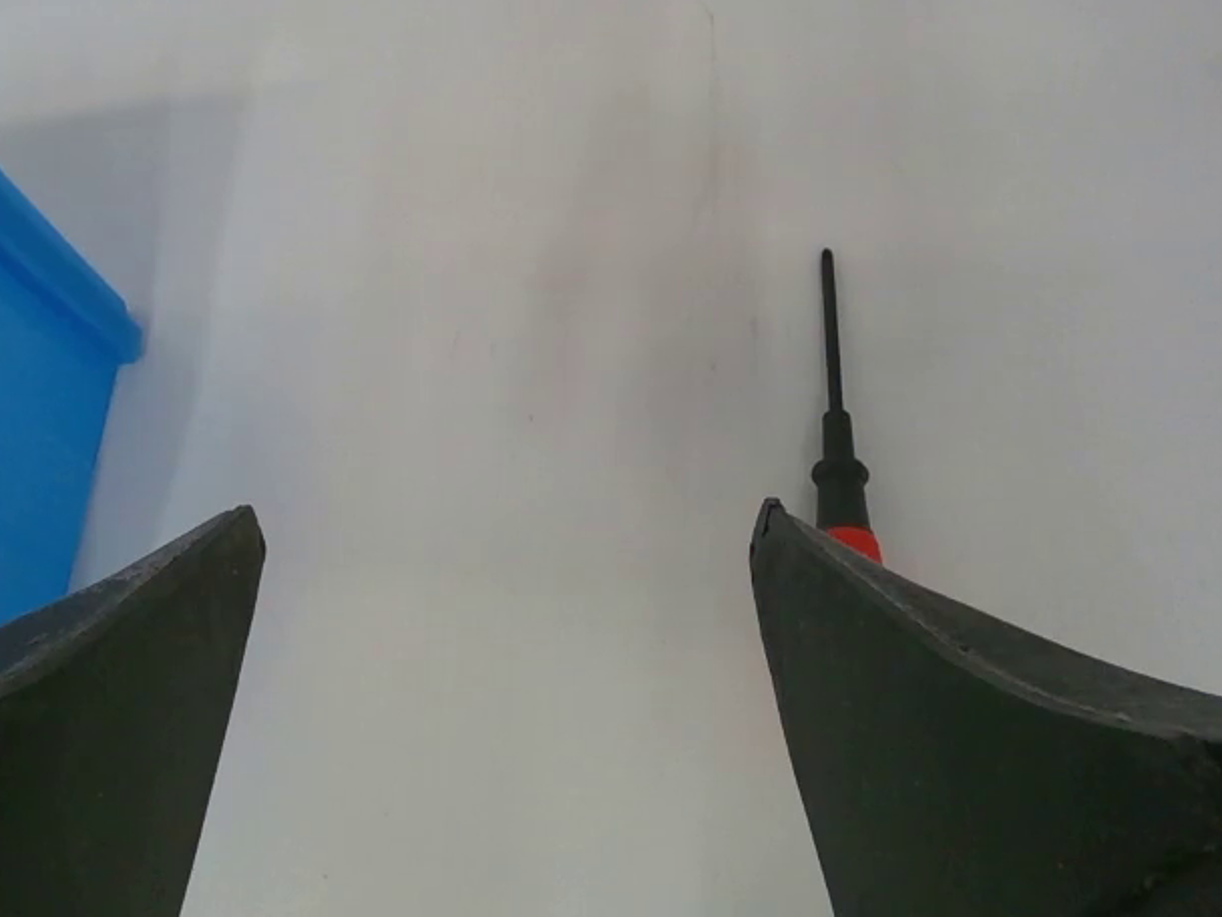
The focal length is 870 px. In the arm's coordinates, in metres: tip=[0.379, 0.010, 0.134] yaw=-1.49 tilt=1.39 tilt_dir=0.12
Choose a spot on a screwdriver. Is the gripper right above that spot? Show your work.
Screwdriver: pixel (841, 479)
Going straight down, the gripper lands at: (585, 687)
Offset right in the picture: about 0.081 m
Offset up in the picture: about 0.056 m
Picture right, in the arm's axes = (cos(yaw), sin(yaw)) = (cos(-1.49), sin(-1.49)) = (0.081, -0.997)
Picture up, in the arm's axes = (-sin(yaw), cos(yaw)) = (0.997, 0.081)
Move = offset right * picture right + offset up * picture up = 0.081 * (0.081, -0.997) + 0.056 * (0.997, 0.081) = (0.062, -0.076) m
New position = tip + move = (0.379, 0.010) + (0.062, -0.076) = (0.441, -0.066) m
Distance to move = sqrt(0.062^2 + (-0.076)^2) = 0.098 m
Lined up (within 0.02 m)? 0.098 >= 0.02, so no
